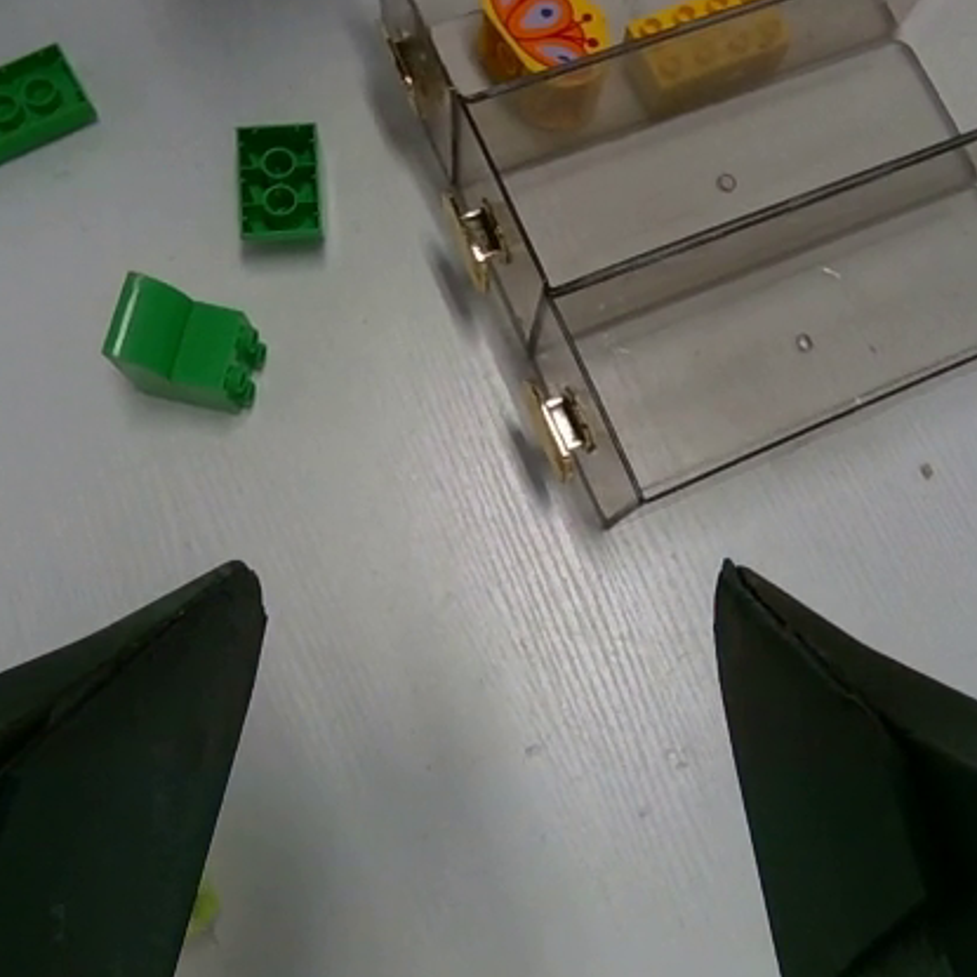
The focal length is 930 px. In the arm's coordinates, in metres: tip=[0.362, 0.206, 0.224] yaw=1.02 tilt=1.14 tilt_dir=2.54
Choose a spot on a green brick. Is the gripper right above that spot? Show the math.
Green brick: pixel (24, 104)
Spot straight below the gripper: (451, 663)
Gap right in the picture ≈ -0.182 m
Gap up in the picture ≈ 0.222 m
Picture right, in the arm's axes = (cos(yaw), sin(yaw)) = (cos(1.02), sin(1.02)) = (0.523, 0.852)
Picture up, in the arm's axes = (-sin(yaw), cos(yaw)) = (-0.852, 0.523)
Move = gap right * picture right + gap up * picture up = -0.182 * (0.523, 0.852) + 0.222 * (-0.852, 0.523) = (-0.284, -0.039) m
Goal = tip + move = (0.362, 0.206) + (-0.284, -0.039) = (0.078, 0.167) m
Distance to move = sqrt((-0.284)^2 + (-0.039)^2) = 0.287 m
Lined up (within 0.02 m)? 0.287 >= 0.02, so no
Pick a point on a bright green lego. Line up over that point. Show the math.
Bright green lego: pixel (187, 351)
Spot straight below the gripper: (451, 663)
Gap right in the picture ≈ -0.100 m
Gap up in the picture ≈ 0.107 m
Picture right, in the arm's axes = (cos(yaw), sin(yaw)) = (cos(1.02), sin(1.02)) = (0.523, 0.852)
Picture up, in the arm's axes = (-sin(yaw), cos(yaw)) = (-0.852, 0.523)
Move = gap right * picture right + gap up * picture up = -0.100 * (0.523, 0.852) + 0.107 * (-0.852, 0.523) = (-0.143, -0.029) m
Goal = tip + move = (0.362, 0.206) + (-0.143, -0.029) = (0.219, 0.177) m
Distance to move = sqrt((-0.143)^2 + (-0.029)^2) = 0.146 m
Already lined up (within 0.02 m)? 0.146 >= 0.02, so no
